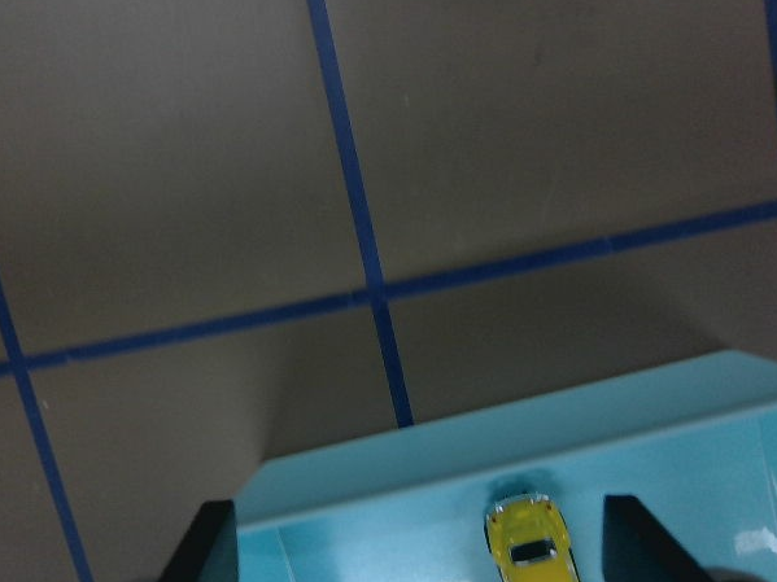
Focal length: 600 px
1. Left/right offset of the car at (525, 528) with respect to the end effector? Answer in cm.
7.6 centimetres right
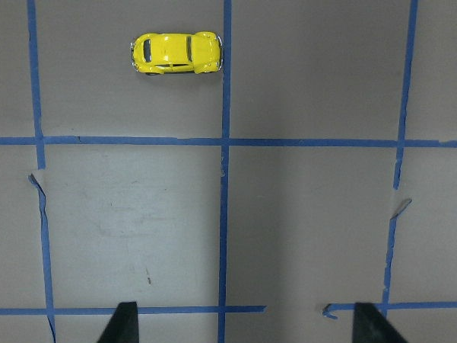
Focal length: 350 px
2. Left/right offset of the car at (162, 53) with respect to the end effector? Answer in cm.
7.8 centimetres left
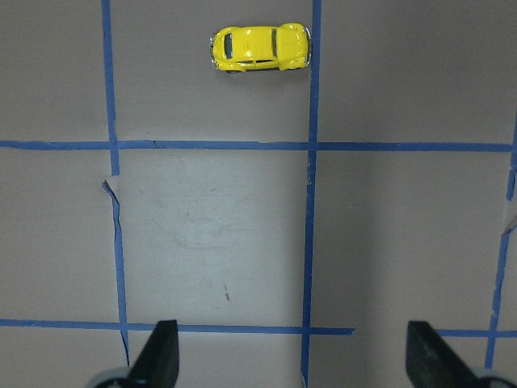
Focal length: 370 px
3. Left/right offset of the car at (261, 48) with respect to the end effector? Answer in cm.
1.4 centimetres left
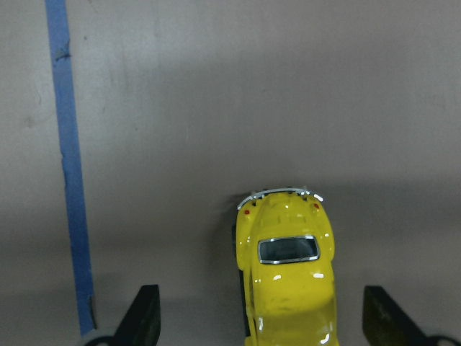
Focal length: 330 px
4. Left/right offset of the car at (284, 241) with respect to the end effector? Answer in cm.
1.1 centimetres right
